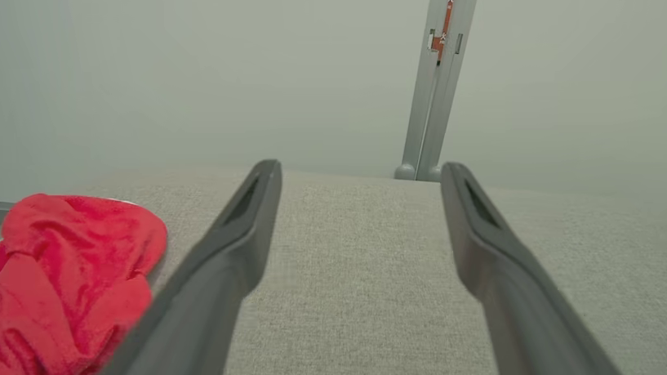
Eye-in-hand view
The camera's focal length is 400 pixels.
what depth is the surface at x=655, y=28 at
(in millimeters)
About 642 mm
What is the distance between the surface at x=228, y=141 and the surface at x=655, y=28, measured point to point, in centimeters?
About 80.1 cm
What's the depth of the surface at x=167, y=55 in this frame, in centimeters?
About 69.9 cm
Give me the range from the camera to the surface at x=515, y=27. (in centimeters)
About 65.4 cm
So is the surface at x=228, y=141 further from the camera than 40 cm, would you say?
Yep
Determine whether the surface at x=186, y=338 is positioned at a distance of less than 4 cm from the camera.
Nope
